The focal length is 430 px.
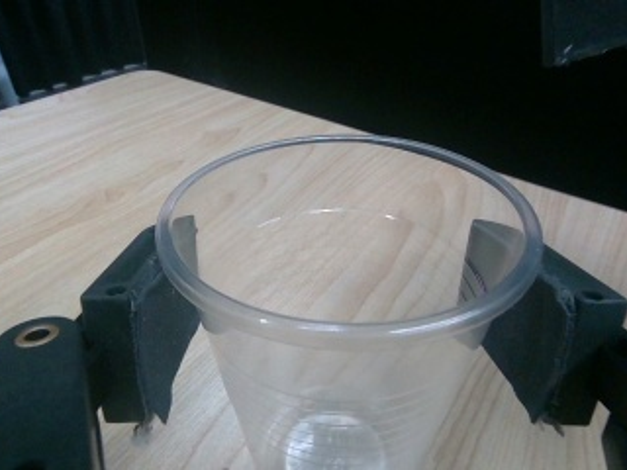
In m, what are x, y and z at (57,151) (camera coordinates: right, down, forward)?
(-0.190, -0.062, 0.305)

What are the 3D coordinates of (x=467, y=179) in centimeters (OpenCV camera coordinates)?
(3.1, -1.1, 8.9)

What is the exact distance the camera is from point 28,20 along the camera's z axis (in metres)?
1.761

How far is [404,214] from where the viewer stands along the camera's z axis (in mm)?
97

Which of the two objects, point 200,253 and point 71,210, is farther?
point 71,210

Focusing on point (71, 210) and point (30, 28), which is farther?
point (30, 28)

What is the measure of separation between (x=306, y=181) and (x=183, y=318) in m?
0.041

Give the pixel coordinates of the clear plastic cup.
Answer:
(347, 324)

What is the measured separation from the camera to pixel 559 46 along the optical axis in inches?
4.67

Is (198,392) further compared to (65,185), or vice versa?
(65,185)

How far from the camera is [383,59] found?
741 millimetres

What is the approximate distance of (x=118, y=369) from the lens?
6.9cm

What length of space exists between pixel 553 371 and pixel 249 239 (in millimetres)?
66

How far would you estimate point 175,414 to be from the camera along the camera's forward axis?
0.154 metres

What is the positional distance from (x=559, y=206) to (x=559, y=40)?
0.643 feet

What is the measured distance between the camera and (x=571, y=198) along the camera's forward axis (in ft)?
0.965

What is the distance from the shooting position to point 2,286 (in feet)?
0.646

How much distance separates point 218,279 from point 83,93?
0.392 m
